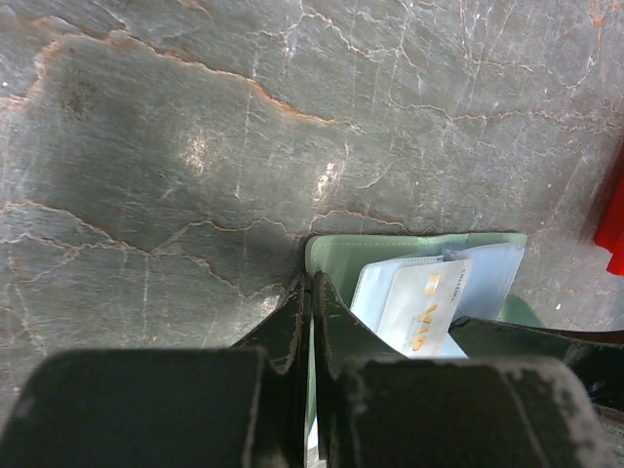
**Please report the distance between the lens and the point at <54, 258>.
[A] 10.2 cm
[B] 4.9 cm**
[A]

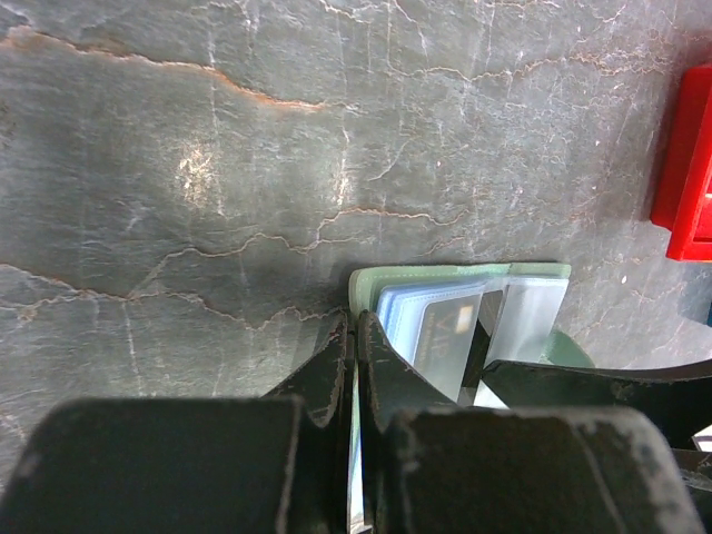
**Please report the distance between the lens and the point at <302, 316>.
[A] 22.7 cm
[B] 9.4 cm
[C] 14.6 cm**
[C]

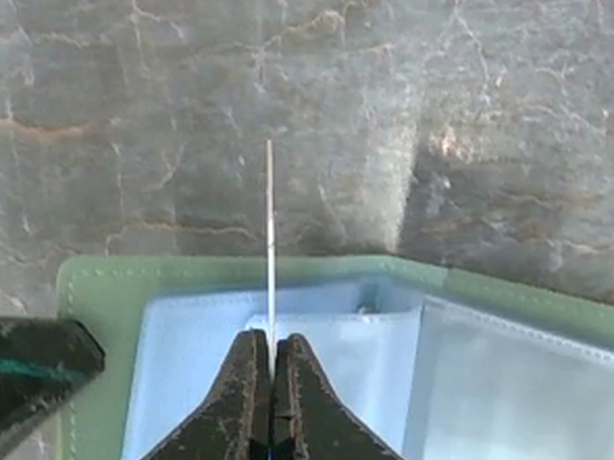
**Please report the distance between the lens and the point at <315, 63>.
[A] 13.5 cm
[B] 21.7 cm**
[B]

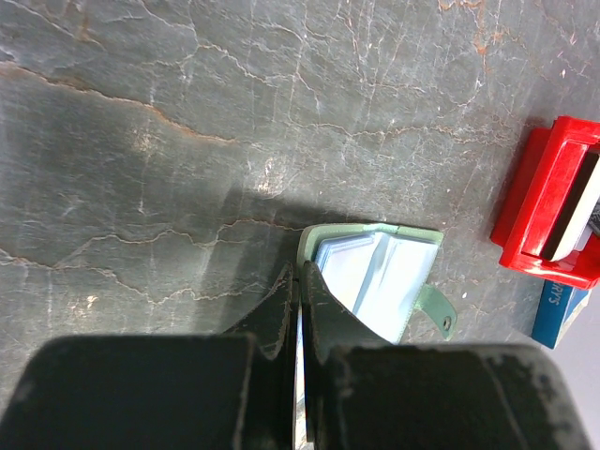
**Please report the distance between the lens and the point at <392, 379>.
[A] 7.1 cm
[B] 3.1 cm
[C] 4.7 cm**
[B]

